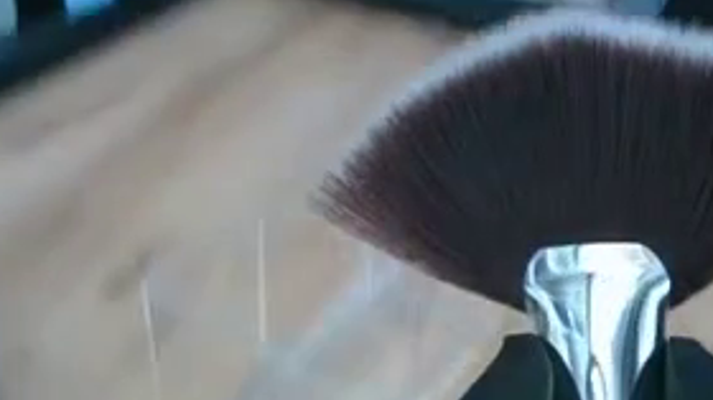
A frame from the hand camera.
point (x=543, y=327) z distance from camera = 9.9 centimeters
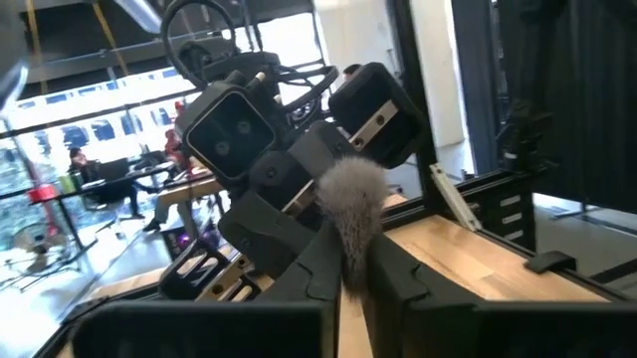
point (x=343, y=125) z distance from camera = 20.6 centimeters
